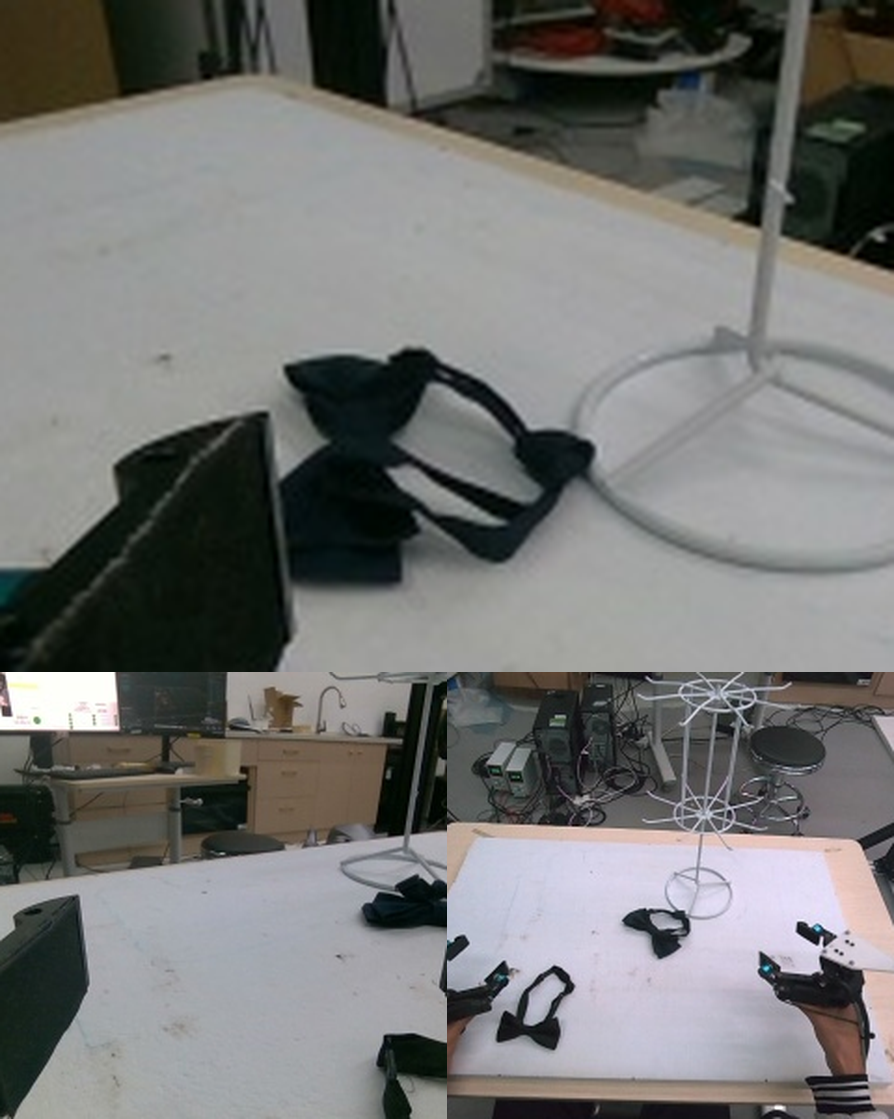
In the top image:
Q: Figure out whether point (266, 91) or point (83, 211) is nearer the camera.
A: Point (83, 211) is in front.
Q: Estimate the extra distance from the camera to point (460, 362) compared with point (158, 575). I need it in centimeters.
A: 32.1 centimetres, approximately.
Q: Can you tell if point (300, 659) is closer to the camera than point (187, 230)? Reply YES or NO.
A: YES
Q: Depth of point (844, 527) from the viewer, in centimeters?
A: 29.9 centimetres from the camera.
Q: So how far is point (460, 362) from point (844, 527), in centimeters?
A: roughly 16.0 centimetres
